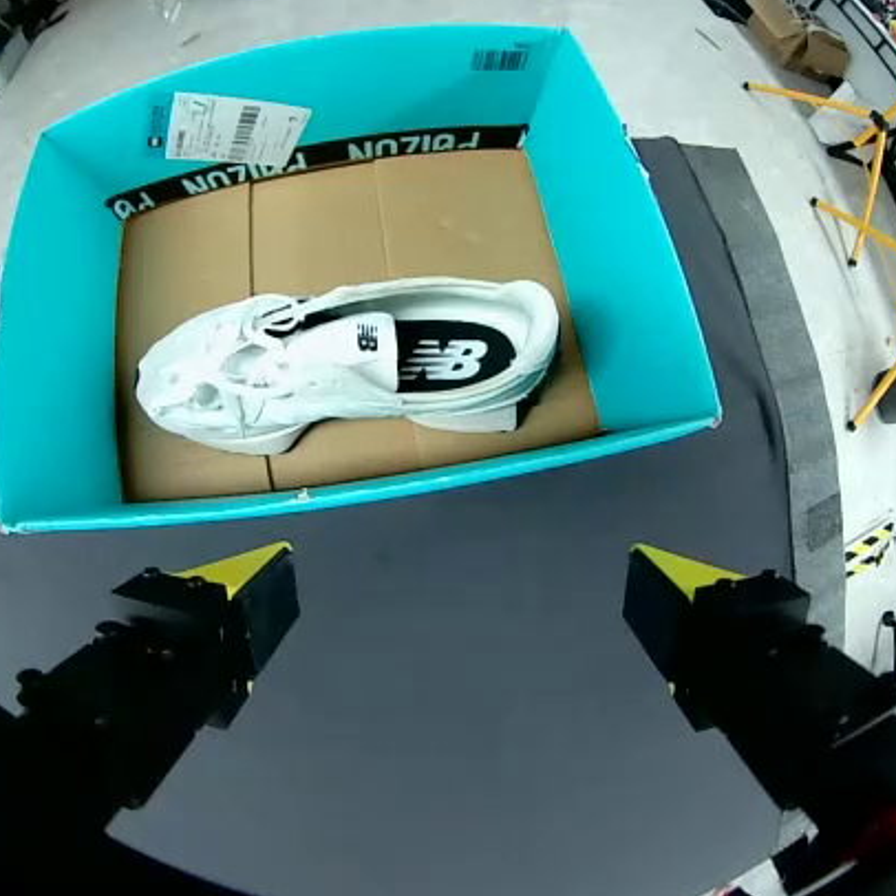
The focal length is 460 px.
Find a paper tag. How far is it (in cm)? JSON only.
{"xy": [226, 122], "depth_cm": 27.5}
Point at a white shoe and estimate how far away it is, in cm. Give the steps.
Pixel: (354, 360)
Edges: (340, 287), (354, 419)
Span in pixels = √((354 - 340)² + (419 - 287)²) = 133 px
Physical span ≈ 7.7 cm
Distance = focal length · physical span / span in pixels = 460 · 7.7 / 133 = 26.6 cm
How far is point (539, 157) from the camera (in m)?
0.358
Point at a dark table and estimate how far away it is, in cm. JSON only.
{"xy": [453, 727], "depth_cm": 29.7}
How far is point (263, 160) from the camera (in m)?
0.333
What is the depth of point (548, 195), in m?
0.359
